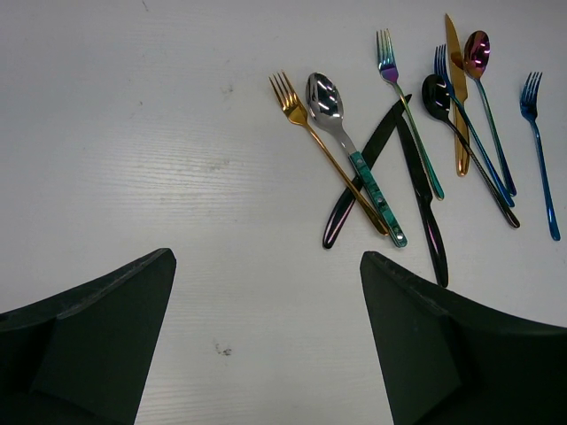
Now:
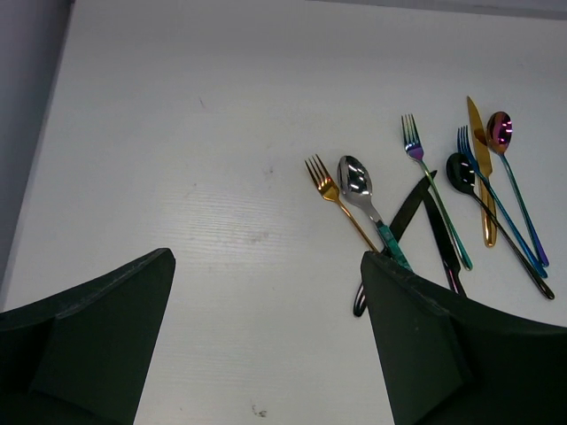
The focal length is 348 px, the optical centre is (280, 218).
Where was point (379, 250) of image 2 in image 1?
[350, 178]
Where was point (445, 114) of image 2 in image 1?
[421, 32]
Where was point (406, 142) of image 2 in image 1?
[380, 62]
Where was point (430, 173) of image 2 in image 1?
[404, 98]
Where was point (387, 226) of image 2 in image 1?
[359, 152]
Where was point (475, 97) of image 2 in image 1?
[453, 16]
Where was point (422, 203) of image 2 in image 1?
[395, 129]
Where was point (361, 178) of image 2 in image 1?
[331, 98]
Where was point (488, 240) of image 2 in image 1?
[461, 170]
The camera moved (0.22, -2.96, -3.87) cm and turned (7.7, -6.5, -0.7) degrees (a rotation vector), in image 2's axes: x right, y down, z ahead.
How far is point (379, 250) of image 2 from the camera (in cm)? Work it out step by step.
In image 1: (350, 178)
Lens distortion: small
Without the rotation = (350, 178) rotated by (-7.7, 6.5, 0.7) degrees = (392, 226)
Disparity in y = 226 - 250 = -24 px
Pixels from centre = 226 - 218 = 8 px
Depth = (focal length * move down - pixels from centre * move ahead) / disparity = (348 * (-2.96) - 8 * (-3.87)) / (-24) = (-1030.08 - (-30.96)) / (-24) = -999.12 / (-24) = 41.6 cm
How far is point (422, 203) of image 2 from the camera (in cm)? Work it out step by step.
In image 1: (395, 129)
Lens distortion: small
Without the rotation = (395, 129) rotated by (-7.7, 6.5, 0.7) degrees = (438, 176)
Disparity in y = 176 - 203 = -27 px
Pixels from centre = 176 - 218 = -42 px
Depth = (focal length * move down - pixels from centre * move ahead) / disparity = (348 * (-2.96) - (-42) * (-3.87)) / (-27) = (-1030.08 - 162.54) / (-27) = -1192.62 / (-27) = 44.2 cm
